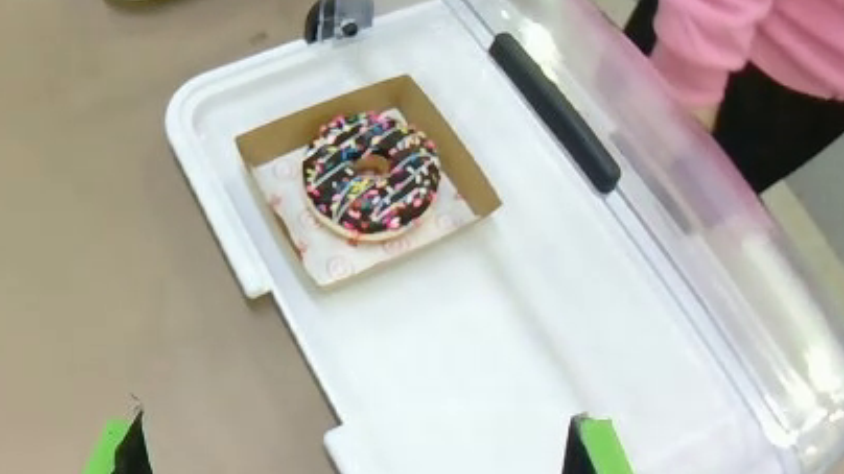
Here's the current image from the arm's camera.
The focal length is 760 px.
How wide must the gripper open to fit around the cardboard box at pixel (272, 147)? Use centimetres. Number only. 13.8
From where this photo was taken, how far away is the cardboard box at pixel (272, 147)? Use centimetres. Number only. 52.9
